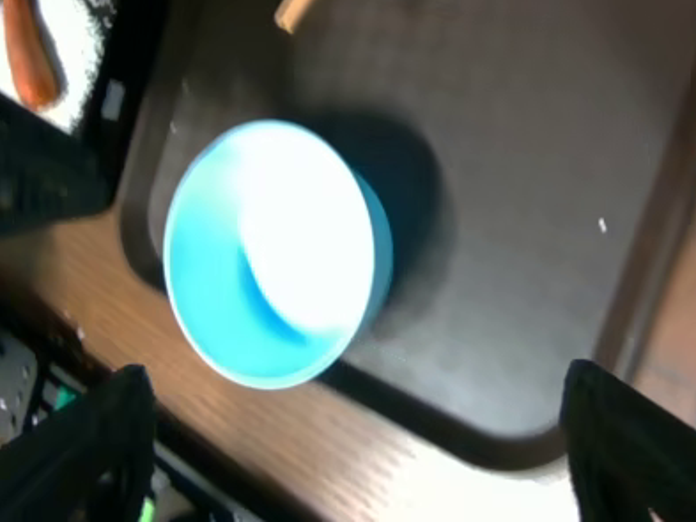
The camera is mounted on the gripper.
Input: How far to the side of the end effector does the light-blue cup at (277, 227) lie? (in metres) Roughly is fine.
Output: left 0.04 m
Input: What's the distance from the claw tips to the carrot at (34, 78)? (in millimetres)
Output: 407 mm
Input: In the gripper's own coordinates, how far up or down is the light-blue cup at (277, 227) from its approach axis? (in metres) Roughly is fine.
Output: down 0.07 m
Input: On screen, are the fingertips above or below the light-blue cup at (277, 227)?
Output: below
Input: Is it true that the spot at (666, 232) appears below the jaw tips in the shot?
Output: no
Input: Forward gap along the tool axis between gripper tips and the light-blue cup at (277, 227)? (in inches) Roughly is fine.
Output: 8 in
